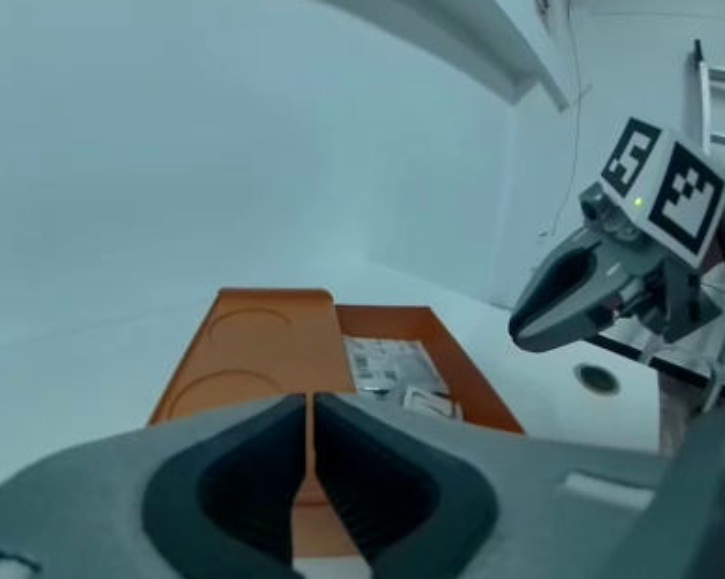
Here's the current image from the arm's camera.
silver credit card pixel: Not found
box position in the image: [255, 358]
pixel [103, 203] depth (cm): 26.6
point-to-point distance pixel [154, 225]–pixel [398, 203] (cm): 53.9
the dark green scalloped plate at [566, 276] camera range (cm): Not found
